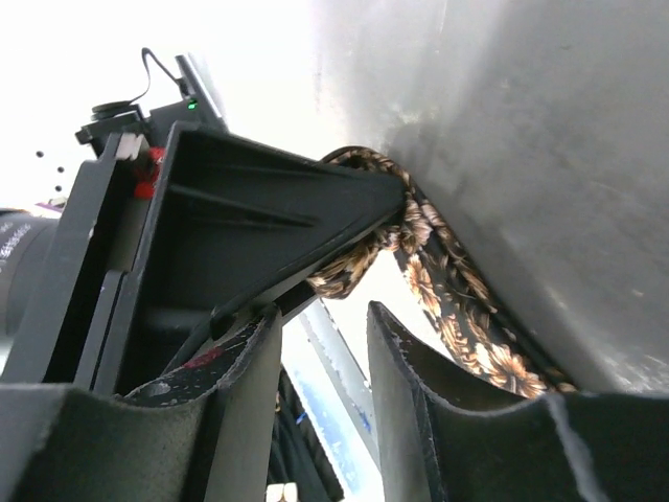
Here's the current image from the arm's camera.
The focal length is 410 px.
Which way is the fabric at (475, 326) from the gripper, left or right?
It's right for the fabric at (475, 326).
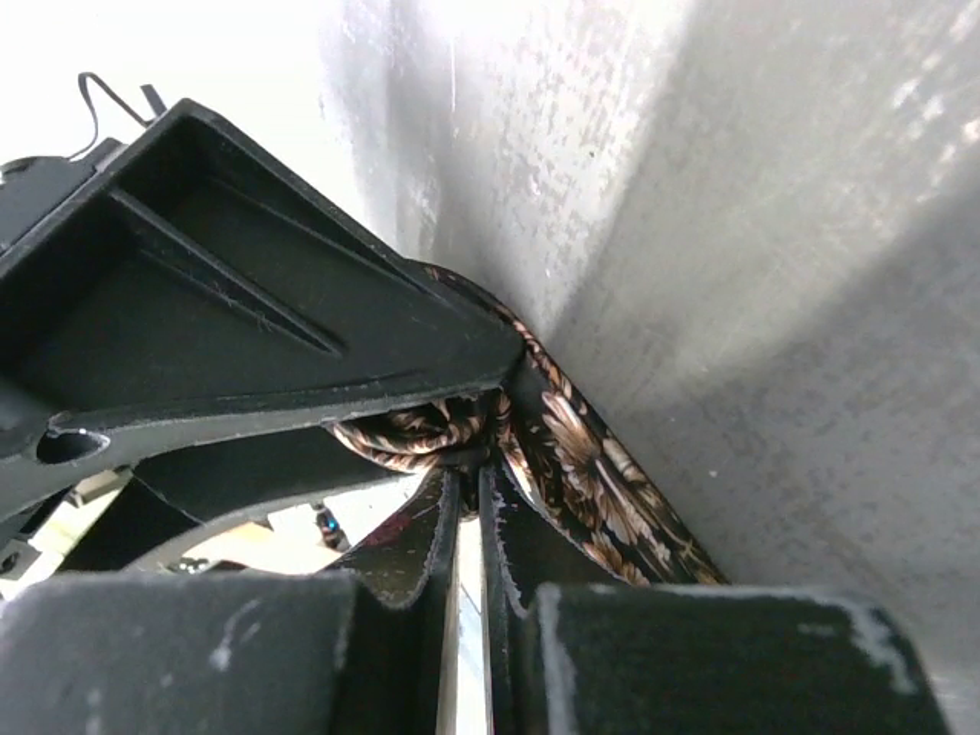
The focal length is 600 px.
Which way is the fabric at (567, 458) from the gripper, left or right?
It's right for the fabric.
